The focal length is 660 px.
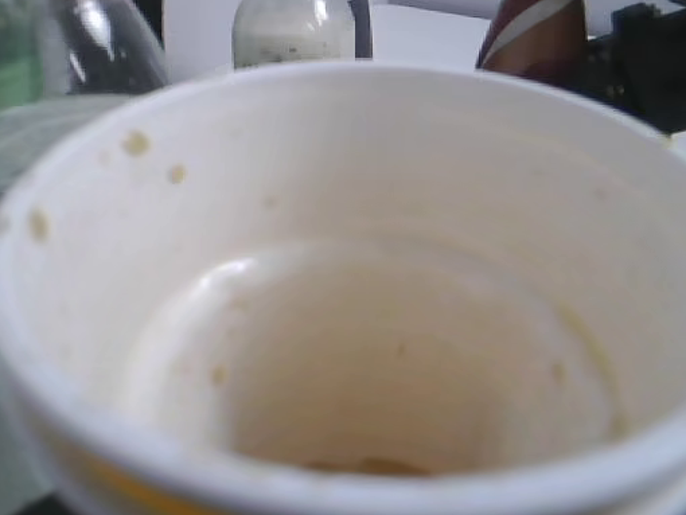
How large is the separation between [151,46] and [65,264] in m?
0.100

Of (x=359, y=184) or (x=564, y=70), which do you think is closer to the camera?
(x=359, y=184)

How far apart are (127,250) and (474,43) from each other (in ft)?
1.901

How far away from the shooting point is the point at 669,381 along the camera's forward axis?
7.1 centimetres

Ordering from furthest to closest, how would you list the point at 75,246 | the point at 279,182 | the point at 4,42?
the point at 4,42
the point at 279,182
the point at 75,246

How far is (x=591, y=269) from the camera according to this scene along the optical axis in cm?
8.5

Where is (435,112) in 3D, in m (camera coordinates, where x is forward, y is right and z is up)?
(0.090, 0.013, 0.020)

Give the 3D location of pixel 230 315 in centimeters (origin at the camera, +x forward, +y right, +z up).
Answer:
(9.5, -1.6, -0.8)

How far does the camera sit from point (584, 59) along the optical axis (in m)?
0.282

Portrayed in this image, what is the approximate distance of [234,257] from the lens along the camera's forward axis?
0.307ft

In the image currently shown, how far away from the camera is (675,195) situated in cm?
7.3

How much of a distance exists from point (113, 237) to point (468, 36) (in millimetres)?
599

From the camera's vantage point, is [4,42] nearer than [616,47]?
Yes

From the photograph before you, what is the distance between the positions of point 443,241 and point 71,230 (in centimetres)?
5.2

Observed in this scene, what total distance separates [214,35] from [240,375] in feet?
1.627

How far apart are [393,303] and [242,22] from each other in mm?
209

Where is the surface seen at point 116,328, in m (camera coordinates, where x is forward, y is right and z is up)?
(0.078, -0.026, -0.008)

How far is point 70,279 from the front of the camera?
2.71 inches

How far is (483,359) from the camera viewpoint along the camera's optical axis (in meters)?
0.103

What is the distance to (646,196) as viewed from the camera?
77 mm

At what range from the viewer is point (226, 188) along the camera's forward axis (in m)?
0.088

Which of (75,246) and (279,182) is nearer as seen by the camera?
(75,246)

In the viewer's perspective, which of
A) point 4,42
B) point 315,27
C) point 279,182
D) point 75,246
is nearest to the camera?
point 75,246
